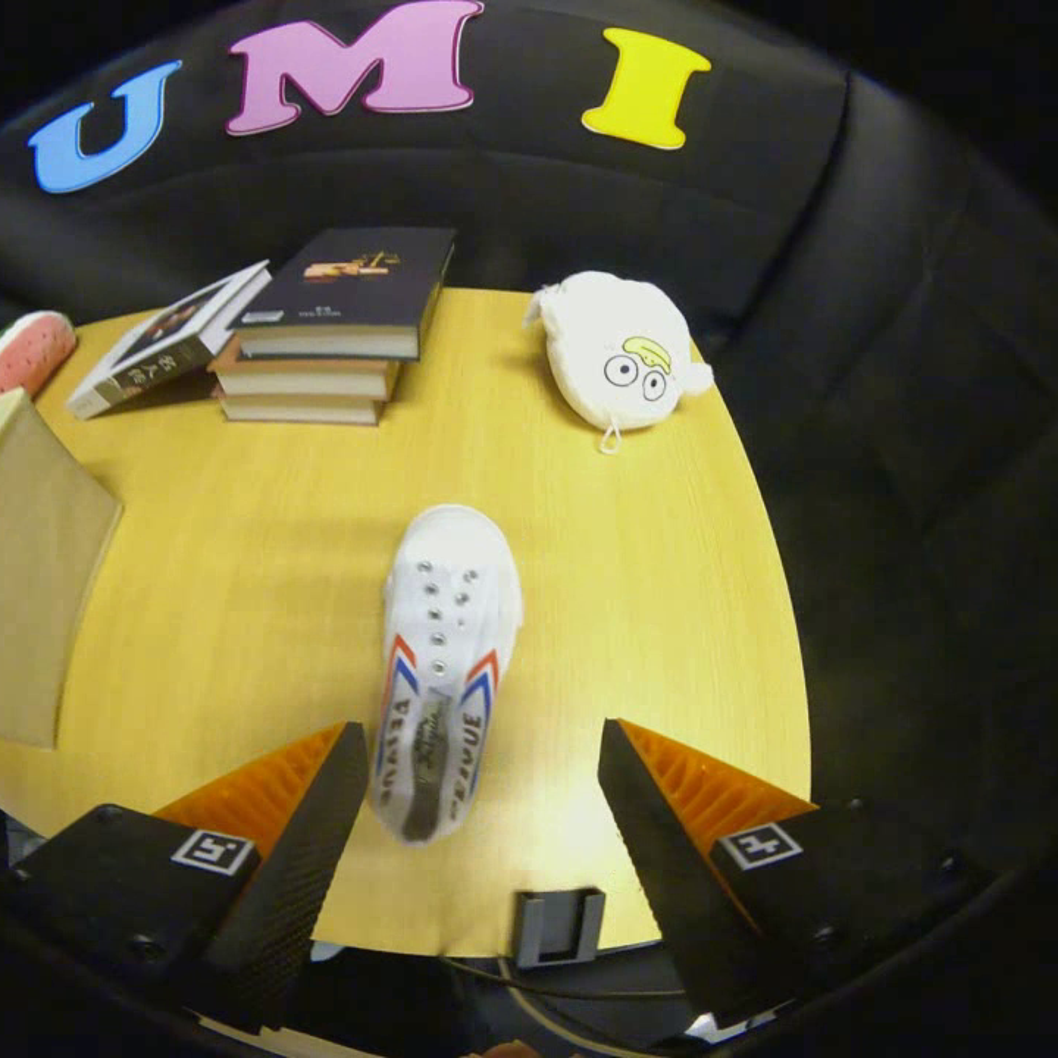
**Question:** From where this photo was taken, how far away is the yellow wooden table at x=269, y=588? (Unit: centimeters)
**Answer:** About 34.2 cm.

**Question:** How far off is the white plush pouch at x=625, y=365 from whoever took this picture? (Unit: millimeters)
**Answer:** Its depth is about 383 mm.

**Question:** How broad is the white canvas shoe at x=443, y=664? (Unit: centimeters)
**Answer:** My estimate is 6.6 cm.

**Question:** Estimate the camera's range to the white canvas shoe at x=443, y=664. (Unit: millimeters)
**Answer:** Looks like 271 mm.

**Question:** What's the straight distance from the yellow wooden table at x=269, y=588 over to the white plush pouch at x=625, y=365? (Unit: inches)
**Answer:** Straight line: 14.3 in.

